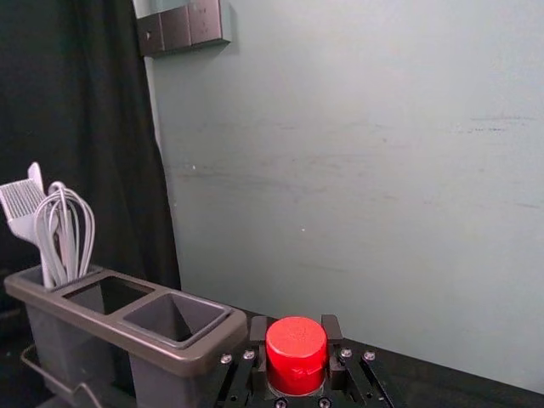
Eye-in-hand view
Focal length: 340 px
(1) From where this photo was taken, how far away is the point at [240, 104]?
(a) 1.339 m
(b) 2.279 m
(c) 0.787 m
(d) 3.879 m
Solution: c
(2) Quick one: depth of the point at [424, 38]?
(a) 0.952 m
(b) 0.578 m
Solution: b
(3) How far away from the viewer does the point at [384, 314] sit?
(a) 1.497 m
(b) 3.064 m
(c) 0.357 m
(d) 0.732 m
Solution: d
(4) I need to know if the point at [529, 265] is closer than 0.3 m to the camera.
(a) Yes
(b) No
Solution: b
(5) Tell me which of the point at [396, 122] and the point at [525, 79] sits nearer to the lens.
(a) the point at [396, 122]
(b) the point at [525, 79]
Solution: b
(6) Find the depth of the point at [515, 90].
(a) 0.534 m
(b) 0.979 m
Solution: a
